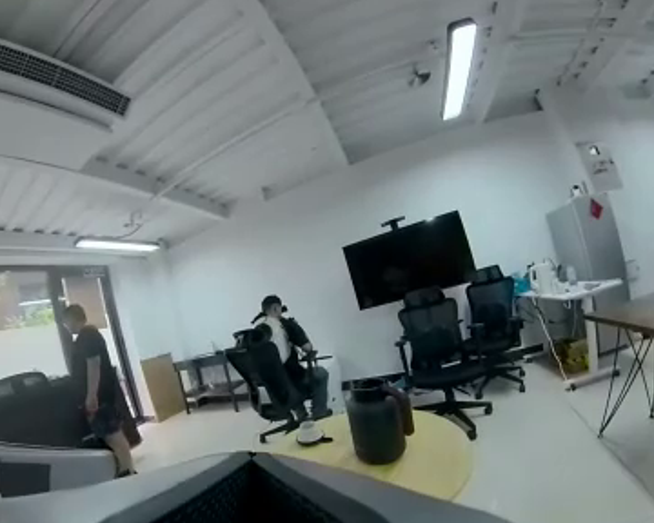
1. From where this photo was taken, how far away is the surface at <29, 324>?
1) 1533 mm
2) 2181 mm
2)
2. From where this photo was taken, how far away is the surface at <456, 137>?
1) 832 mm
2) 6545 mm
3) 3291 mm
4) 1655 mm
3)
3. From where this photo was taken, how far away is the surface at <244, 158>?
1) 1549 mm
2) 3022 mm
2)
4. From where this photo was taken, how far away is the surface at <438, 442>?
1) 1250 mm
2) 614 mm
2)
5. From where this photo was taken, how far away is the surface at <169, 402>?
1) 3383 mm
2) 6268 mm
1)
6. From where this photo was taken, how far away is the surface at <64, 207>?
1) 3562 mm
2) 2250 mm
2)
